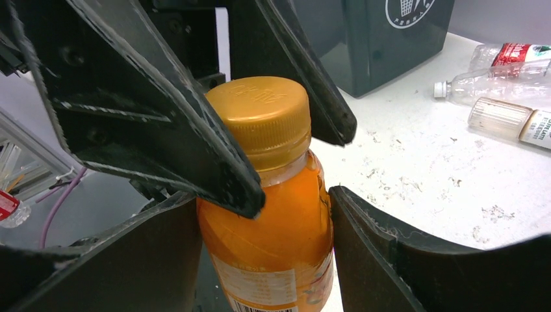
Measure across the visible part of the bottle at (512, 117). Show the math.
Actual span ~ 5.5 cm
Edges: (508, 139), (516, 104)
Apparent span = sqrt((516 - 508)**2 + (139 - 104)**2) = 36 px
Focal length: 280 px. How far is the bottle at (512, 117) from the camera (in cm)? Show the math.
Distance from the camera = focal length * actual span / apparent span = 280 * 5.5 / 36 = 42.8 cm
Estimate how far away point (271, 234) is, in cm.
10.1
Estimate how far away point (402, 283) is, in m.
0.067
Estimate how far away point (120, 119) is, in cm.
9.8
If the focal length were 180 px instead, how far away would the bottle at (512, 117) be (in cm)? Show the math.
Distance from the camera = focal length * actual span / apparent span = 180 * 5.5 / 36 = 27.5 cm
